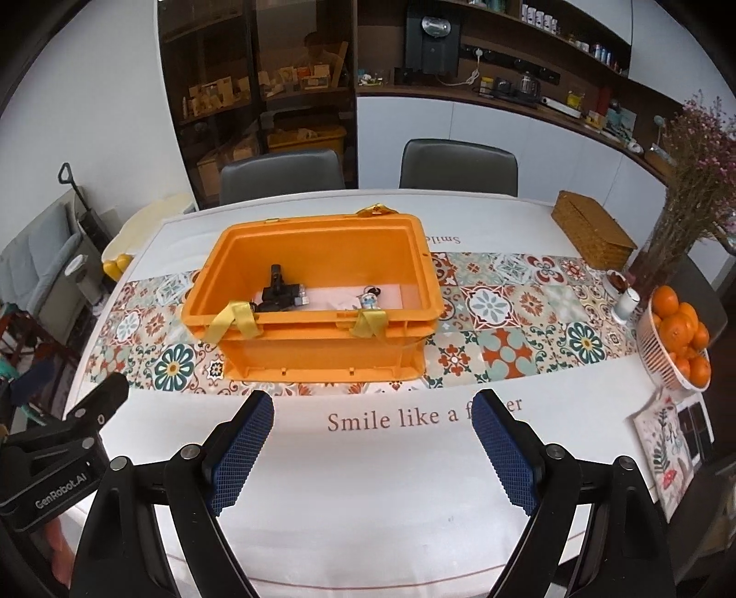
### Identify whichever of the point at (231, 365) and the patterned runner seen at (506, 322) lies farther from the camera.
patterned runner seen at (506, 322)

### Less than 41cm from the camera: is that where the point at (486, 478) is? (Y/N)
Y

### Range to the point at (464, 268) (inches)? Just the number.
21.2

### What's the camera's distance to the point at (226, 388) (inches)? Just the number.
14.7

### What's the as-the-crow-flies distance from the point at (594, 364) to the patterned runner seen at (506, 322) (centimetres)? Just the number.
19.5

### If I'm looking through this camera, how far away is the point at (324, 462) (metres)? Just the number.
0.317

